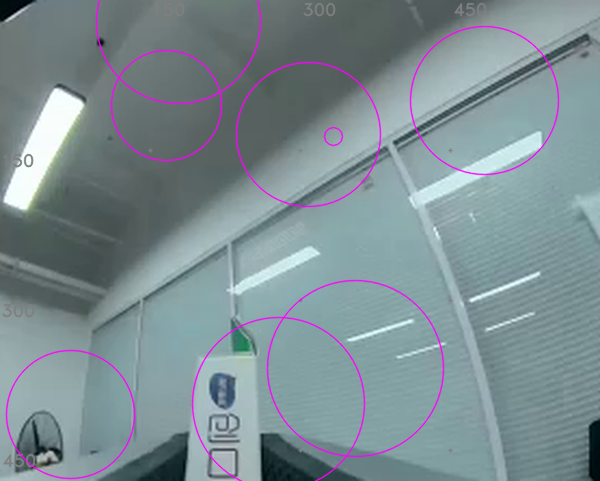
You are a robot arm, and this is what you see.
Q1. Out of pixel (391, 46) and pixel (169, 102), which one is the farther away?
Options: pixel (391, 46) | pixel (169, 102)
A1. pixel (169, 102)

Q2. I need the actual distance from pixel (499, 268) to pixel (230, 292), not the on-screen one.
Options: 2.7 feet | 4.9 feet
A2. 4.9 feet

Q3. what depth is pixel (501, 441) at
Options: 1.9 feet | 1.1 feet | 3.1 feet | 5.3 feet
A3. 3.1 feet

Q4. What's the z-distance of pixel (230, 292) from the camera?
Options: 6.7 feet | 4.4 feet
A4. 6.7 feet

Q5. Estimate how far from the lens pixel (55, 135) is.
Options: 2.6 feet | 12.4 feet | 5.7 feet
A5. 5.7 feet

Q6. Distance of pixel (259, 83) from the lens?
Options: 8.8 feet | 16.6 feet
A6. 8.8 feet

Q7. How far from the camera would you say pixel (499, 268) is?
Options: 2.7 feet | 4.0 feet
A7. 4.0 feet

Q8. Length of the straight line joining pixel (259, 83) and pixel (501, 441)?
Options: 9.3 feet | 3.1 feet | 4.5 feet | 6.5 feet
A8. 9.3 feet

